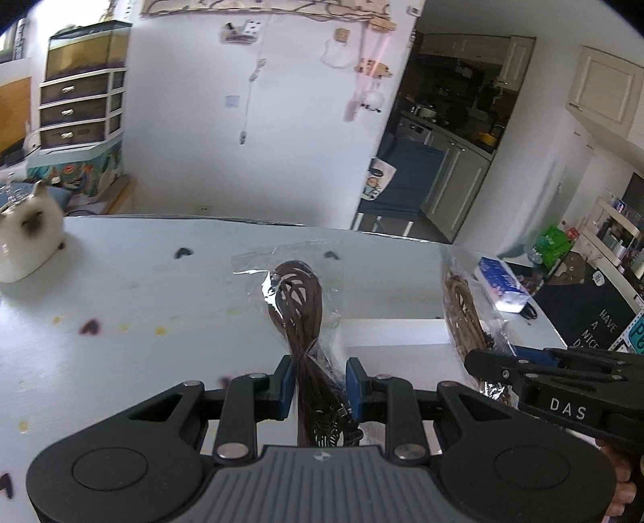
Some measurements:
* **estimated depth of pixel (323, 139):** 120.9 centimetres
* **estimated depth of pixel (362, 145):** 126.0 centimetres
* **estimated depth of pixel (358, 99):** 108.6 centimetres
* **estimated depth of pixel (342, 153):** 127.7 centimetres
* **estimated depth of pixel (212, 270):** 44.0 centimetres
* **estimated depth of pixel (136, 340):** 31.4 centimetres
